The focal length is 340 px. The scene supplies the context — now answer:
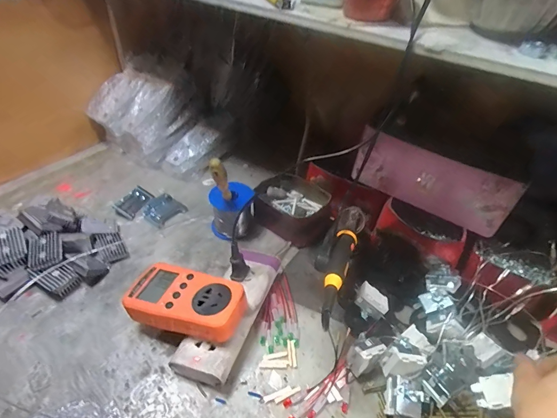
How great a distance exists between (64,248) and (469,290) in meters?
0.52

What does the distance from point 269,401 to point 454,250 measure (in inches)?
11.65

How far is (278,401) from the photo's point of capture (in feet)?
1.16

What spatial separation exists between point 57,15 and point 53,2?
0.04m

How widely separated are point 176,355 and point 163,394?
3.9 cm

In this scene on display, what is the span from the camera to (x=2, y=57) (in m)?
0.49

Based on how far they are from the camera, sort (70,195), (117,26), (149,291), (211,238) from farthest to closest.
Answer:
(117,26) → (70,195) → (211,238) → (149,291)

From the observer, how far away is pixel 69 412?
1.070 feet

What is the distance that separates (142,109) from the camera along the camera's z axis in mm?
629

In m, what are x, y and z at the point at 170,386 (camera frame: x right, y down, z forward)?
(-0.112, 0.186, 0.361)

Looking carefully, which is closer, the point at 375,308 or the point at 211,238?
the point at 375,308

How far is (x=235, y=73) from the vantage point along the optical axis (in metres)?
0.68

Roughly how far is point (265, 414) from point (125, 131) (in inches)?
20.47

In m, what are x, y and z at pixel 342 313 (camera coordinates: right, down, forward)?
(0.083, 0.134, 0.435)

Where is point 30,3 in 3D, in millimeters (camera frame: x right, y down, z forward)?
(-358, -296, 511)

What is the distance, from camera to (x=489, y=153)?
0.47 meters

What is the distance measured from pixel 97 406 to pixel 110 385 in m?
0.03

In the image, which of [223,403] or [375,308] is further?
[375,308]

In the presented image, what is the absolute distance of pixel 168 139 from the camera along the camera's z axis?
64.7cm

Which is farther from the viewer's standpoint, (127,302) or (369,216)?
(369,216)

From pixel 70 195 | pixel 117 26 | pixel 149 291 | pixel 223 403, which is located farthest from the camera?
pixel 117 26

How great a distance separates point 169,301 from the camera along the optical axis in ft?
1.22

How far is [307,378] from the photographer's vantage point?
37.3 cm
